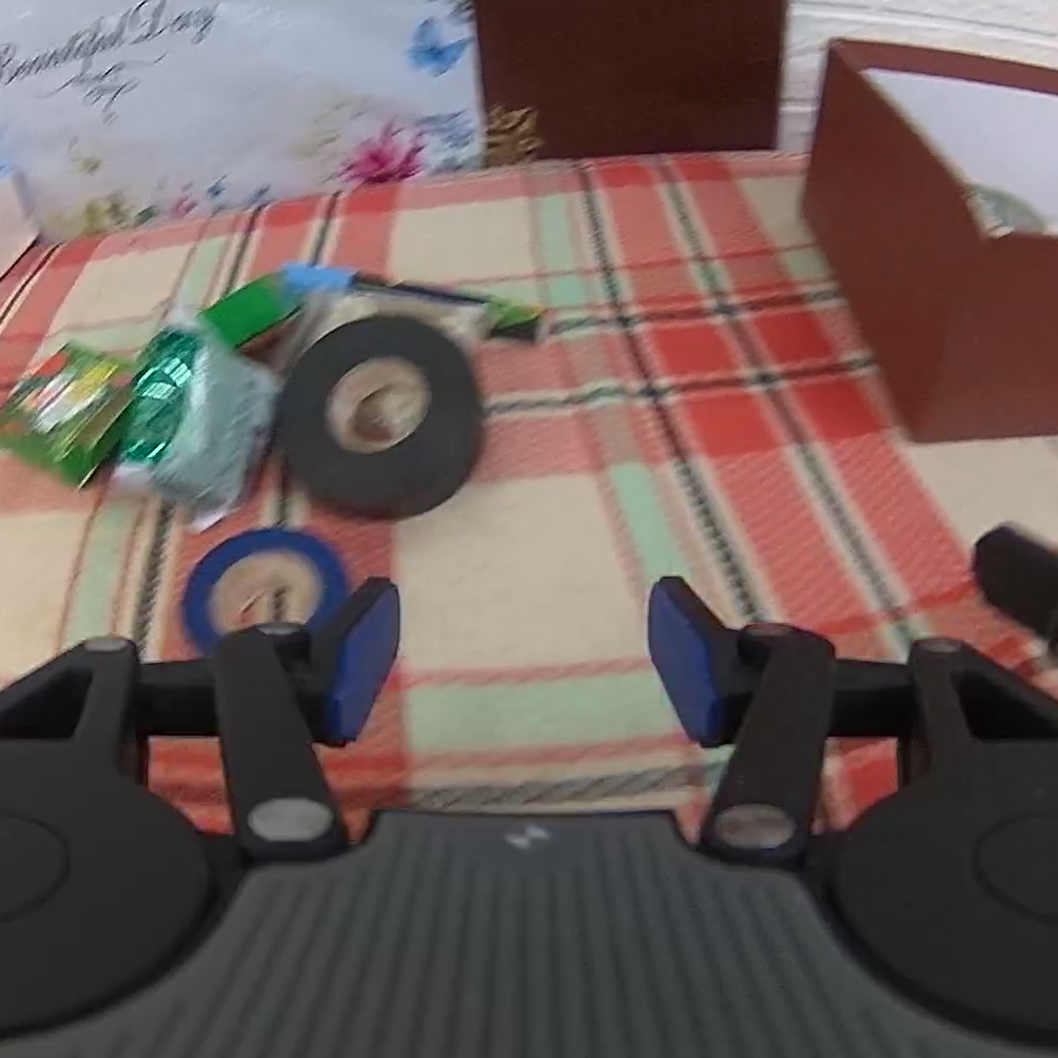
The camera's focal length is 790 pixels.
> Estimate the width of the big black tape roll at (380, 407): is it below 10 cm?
yes
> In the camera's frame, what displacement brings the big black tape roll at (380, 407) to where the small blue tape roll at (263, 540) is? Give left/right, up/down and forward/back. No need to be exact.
left by 4 cm, down by 4 cm, back by 3 cm
